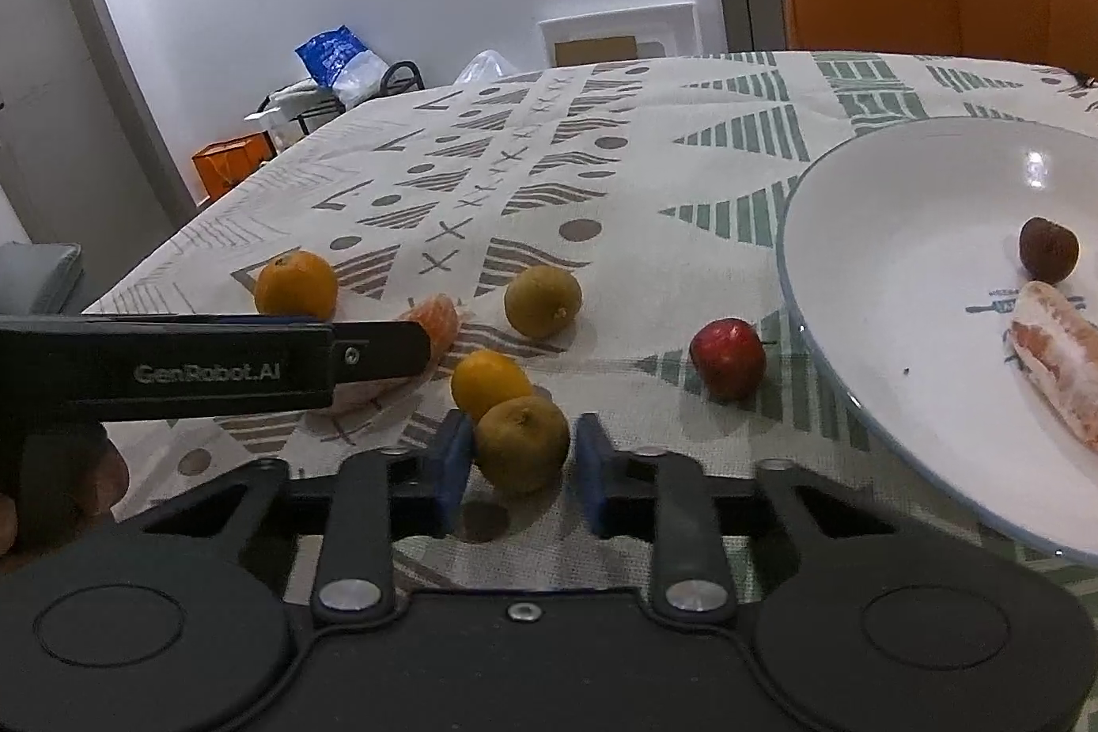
If you stood behind the camera looking the way it points, which hand would be on the side of the red fruit at pixel x=729, y=355: right or left? right
Of the red fruit at pixel x=729, y=355 and the green fruit at pixel x=545, y=298, how many sit further left in the photo than the green fruit at pixel x=545, y=298: none or one? none
Suppose a fan blew on the white plate at pixel x=896, y=252 from the side that faces away from the centre of the picture. Which way would it get pushed, right or left? left
